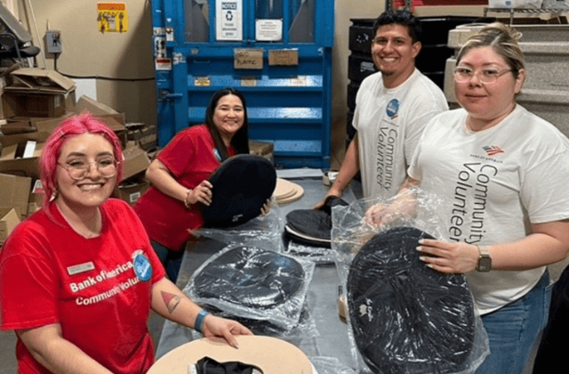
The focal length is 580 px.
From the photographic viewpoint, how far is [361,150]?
2.44 meters

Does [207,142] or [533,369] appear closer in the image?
[533,369]

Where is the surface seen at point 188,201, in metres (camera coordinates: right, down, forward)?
(-0.36, 0.06, 2.18)

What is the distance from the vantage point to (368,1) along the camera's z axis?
15.1 ft

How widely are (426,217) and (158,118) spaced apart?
3.03 m

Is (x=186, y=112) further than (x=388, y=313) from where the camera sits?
Yes

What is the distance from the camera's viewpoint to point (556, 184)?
1.37 meters

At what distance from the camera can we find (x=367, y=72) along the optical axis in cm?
367

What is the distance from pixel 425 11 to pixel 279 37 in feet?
3.80

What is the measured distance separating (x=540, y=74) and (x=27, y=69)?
3534 mm

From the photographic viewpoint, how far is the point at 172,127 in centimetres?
422

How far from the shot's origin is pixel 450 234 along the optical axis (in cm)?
154

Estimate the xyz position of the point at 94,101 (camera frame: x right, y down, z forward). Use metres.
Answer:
(-1.51, -0.68, 4.59)

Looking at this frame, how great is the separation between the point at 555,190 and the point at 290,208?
4.62ft

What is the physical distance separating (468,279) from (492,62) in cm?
57

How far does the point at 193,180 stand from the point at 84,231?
3.24 feet

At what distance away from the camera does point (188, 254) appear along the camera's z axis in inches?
83.5

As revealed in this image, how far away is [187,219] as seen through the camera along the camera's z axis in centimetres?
231

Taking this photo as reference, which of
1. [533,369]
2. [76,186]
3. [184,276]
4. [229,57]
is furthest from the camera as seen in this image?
[229,57]

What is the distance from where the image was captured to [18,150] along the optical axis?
3.88m

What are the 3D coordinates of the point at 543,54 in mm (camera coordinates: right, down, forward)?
(830, -423, 1845)

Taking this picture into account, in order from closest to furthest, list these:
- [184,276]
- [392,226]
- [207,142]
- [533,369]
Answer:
[533,369]
[392,226]
[184,276]
[207,142]
